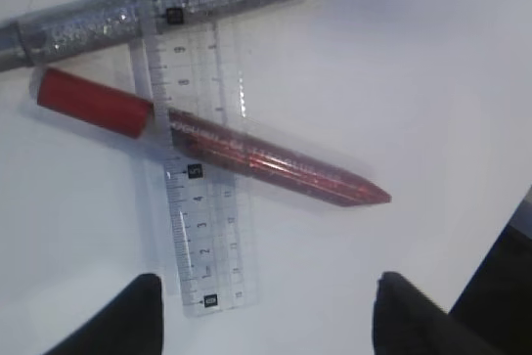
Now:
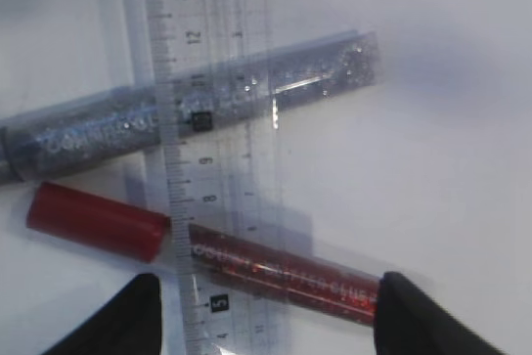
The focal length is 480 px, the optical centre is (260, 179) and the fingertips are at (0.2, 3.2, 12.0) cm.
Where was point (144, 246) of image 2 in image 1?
[132, 125]
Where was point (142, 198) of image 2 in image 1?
[128, 86]
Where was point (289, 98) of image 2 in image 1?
[246, 0]
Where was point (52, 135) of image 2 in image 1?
[55, 25]
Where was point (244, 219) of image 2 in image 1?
[212, 101]
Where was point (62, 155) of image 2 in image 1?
[64, 42]
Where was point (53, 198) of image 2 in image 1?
[58, 80]
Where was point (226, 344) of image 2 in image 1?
[201, 206]
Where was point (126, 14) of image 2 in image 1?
out of view
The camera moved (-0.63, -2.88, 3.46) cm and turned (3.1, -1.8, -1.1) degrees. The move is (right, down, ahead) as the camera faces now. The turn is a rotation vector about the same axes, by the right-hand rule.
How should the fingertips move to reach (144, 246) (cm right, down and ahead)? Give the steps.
In image 1: (132, 125)
Lens distortion: small
With the camera's turn undone = (132, 125) rotated by (-3.1, 1.8, 1.1) degrees = (149, 149)
Parallax in y = 149 - 246 = -97 px
Pixels from centre = 149 - 179 = -30 px
Depth = (focal length · move down - pixels from centre · move ahead) / parallax = (480 · (-2.88) - (-30) · 3.46) / (-97) = (-1382.4 - (-103.8)) / (-97) = -1278.6 / (-97) = 13.2 cm
Right of the camera = (x - centre x) · depth / focal length = (144 - 260) · 13.2 / 480 = -3.2 cm
Down from the camera = (y - centre y) · depth / focal length = (246 - 179) · 13.2 / 480 = 1.8 cm
Offset = (right, down, depth) - fingertips = (-3.2, 1.8, 13.2) - (0.2, 3.2, 12.0) = (-3.4, -1.4, 1.2) cm
Would closing now pinch that exact spot? no
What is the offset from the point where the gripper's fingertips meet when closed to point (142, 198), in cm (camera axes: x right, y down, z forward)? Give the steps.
In image 1: (128, 86)
Lens distortion: small
With the camera's turn undone = (128, 86) rotated by (-3.1, 1.8, 1.1) degrees = (147, 111)
Parallax in y = 111 - 198 = -87 px
Pixels from centre = 111 - 179 = -68 px
Depth = (focal length · move down - pixels from centre · move ahead) / parallax = (480 · (-2.88) - (-68) · 3.46) / (-87) = (-1382.4 - (-235.28)) / (-87) = -1147.12 / (-87) = 13.2 cm
Right of the camera = (x - centre x) · depth / focal length = (142 - 260) · 13.2 / 480 = -3.2 cm
Down from the camera = (y - centre y) · depth / focal length = (198 - 179) · 13.2 / 480 = 0.5 cm
Offset = (right, down, depth) - fingertips = (-3.2, 0.5, 13.2) - (0.2, 3.2, 12.0) = (-3.4, -2.7, 1.2) cm
Would closing now pinch that exact spot? no
